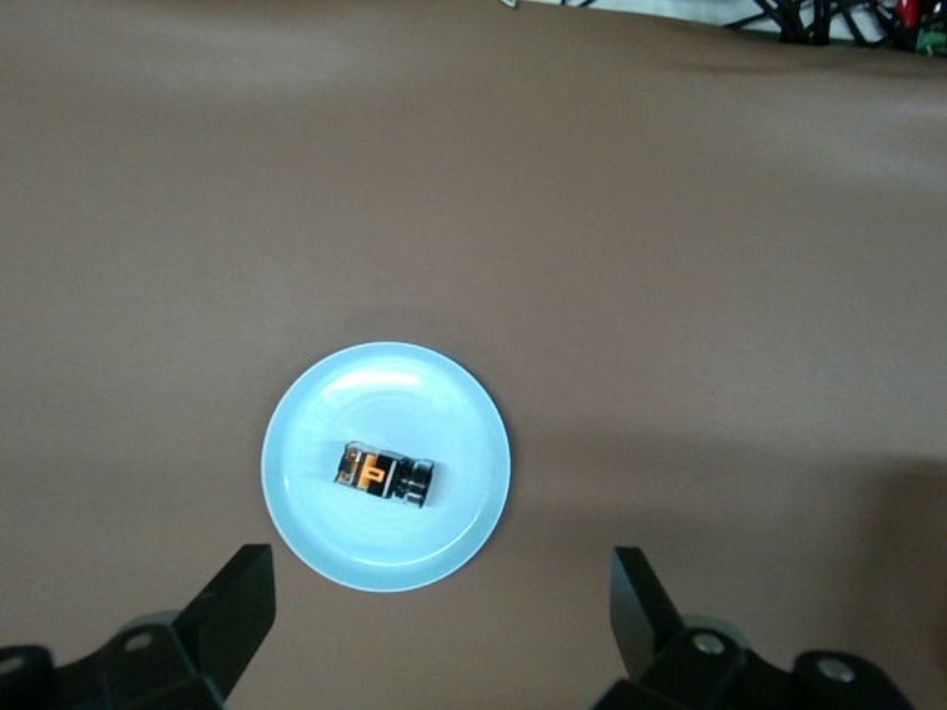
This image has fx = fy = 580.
Q: lateral offset of the light blue plate @ (400, 398) from the end effector's fingertips. -> left: 5.0 centimeters
How far ahead of the fingertips is the light blue plate @ (400, 398), measured along the gripper's pointing direction? -> 28.0 centimeters
Along the hand's up/down axis, how far is the light blue plate @ (400, 398) from the gripper's pointing line? -> up: 0.9 centimeters
